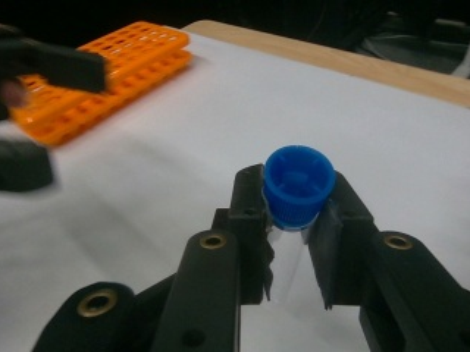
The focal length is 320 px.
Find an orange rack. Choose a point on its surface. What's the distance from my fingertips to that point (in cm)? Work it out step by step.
Where the fingertips would meet: pixel (280, 194), depth ≈ 11.2 cm
Orange rack: pixel (144, 55), depth ≈ 41.6 cm
Forward = object depth − fingertip depth = 41.6 − 11.2 = 30.4 cm
Right of the fingertips ≈ -15.3 cm
Down from the fingertips ≈ -16.5 cm
Straight-line distance = √(forward² + right² + down²) = √(30.4² + (-15.3)² + (-16.5)²) = 37.8 cm
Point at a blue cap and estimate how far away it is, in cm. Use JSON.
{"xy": [300, 173], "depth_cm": 8.8}
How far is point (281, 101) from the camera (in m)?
0.391
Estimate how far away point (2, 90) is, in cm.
18.6
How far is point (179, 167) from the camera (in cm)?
32.6
